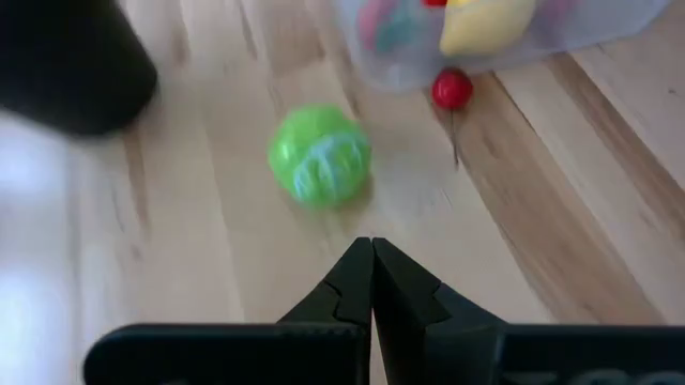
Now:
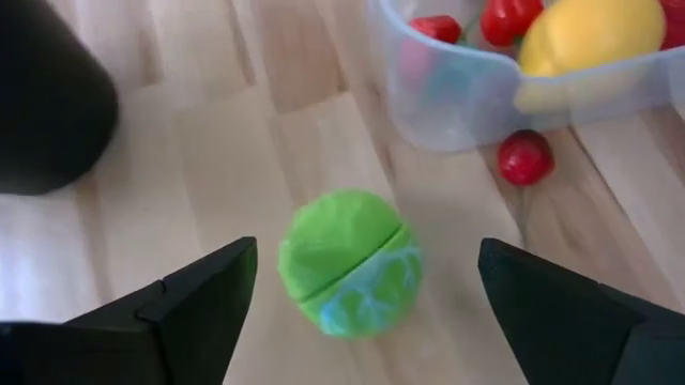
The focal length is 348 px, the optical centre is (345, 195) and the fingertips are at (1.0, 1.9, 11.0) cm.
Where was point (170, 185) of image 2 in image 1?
[194, 132]
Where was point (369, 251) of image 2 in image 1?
[326, 131]
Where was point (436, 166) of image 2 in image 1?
[390, 104]
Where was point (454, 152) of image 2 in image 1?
[402, 91]
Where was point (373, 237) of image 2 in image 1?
[329, 125]
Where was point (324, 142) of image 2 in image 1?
[308, 93]
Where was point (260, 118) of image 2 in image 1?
[261, 81]
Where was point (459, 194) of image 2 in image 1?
[407, 122]
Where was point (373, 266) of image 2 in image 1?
[329, 140]
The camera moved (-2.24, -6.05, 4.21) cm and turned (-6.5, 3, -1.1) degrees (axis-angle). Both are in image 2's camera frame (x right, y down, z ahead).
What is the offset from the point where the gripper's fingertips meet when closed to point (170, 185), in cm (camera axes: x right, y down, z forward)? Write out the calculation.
Match in image 1: (194, 132)
Lens distortion: small
Without the rotation = (194, 132) rotated by (6.5, -3, 1.1) degrees = (169, 85)
Parallax in y = 85 - 185 = -100 px
Pixels from centre = 85 - 195 = -110 px
Depth = (focal length × move down - pixels from centre × move ahead) / parallax = (348 × (-6.05) - (-110) × 4.21) / (-100) = (-2105.4 - (-463.1)) / (-100) = -1642.3 / (-100) = 16.4 cm
Right of the camera = (x - centre x) × depth / focal length = (170 - 345) × 16.4 / 348 = -8.2 cm
Down from the camera = (y - centre y) × depth / focal length = (185 - 195) × 16.4 / 348 = -0.5 cm
From the fingertips = (right, down, depth) - fingertips = (-8.2, -0.5, 16.4) - (1.0, 1.9, 11.0) = (-9.2, -2.4, 5.4) cm
Between the fingers? no
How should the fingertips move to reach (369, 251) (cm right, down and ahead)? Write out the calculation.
Match in image 1: (326, 131)
Lens distortion: small
Without the rotation = (326, 131) rotated by (6.5, -3, 1.1) degrees = (309, 88)
Parallax in y = 88 - 251 = -163 px
Pixels from centre = 88 - 195 = -107 px
Depth = (focal length × move down - pixels from centre × move ahead) / parallax = (348 × (-6.05) - (-107) × 4.21) / (-163) = (-2105.4 - (-450.47)) / (-163) = -1654.93 / (-163) = 10.2 cm
Right of the camera = (x - centre x) × depth / focal length = (369 - 345) × 10.2 / 348 = 0.7 cm
Down from the camera = (y - centre y) × depth / focal length = (251 - 195) × 10.2 / 348 = 1.6 cm
From the fingertips = (right, down, depth) - fingertips = (0.7, 1.6, 10.2) - (1.0, 1.9, 11.0) = (-0.3, -0.3, -0.8) cm
Between the fingers? yes
